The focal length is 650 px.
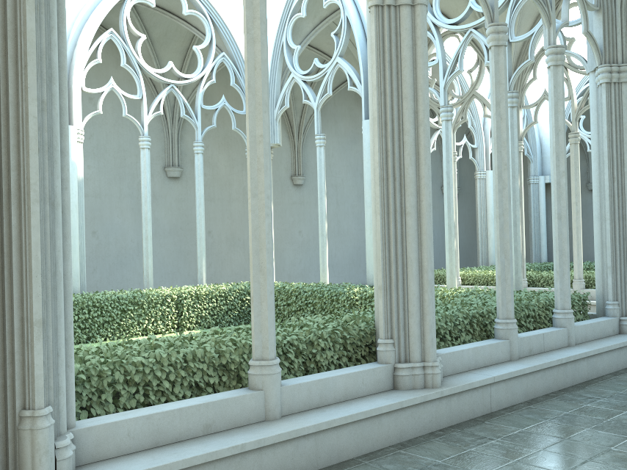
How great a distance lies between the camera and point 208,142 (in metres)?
19.5

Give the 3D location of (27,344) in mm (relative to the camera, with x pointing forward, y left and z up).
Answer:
(3569, 1557, -594)

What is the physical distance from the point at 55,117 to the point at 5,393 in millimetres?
1594

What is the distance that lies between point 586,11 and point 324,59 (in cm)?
1250

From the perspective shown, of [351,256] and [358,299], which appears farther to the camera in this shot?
[351,256]

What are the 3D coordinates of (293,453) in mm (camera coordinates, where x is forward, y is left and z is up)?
(4648, 144, -1564)

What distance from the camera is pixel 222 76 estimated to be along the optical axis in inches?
784

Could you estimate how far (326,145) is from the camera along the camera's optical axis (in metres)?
22.6

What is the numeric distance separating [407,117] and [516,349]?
293 centimetres

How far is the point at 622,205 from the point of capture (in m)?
8.93

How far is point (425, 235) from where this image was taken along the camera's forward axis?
230 inches

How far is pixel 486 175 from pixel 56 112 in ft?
62.2

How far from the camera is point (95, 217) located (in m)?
17.2

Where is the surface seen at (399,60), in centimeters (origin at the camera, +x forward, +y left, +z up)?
(591, -78, 158)

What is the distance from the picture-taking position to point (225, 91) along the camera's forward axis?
1996 centimetres

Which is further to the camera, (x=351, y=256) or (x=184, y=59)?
(x=351, y=256)

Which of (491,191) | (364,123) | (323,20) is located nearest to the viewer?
(364,123)

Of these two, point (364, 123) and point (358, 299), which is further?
point (364, 123)

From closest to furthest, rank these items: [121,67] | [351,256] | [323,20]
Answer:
[323,20]
[121,67]
[351,256]

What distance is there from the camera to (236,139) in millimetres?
20146

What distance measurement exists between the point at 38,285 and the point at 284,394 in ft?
6.98

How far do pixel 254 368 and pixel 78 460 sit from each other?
4.62ft

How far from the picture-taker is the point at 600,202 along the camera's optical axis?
9191mm
